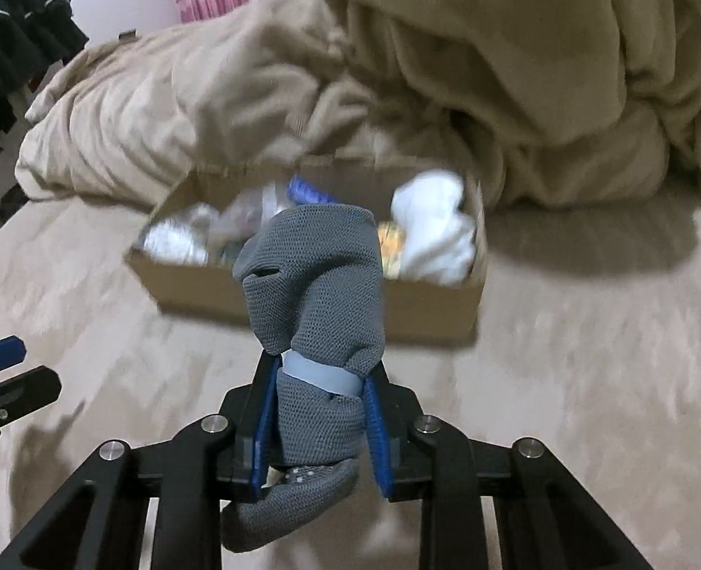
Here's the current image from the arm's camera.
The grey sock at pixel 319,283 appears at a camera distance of 0.109 metres.
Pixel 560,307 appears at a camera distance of 0.235 metres.
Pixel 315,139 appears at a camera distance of 0.274 metres.
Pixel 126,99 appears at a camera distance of 0.334 metres.
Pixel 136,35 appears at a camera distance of 0.554 metres.
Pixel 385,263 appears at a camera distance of 0.240 metres.
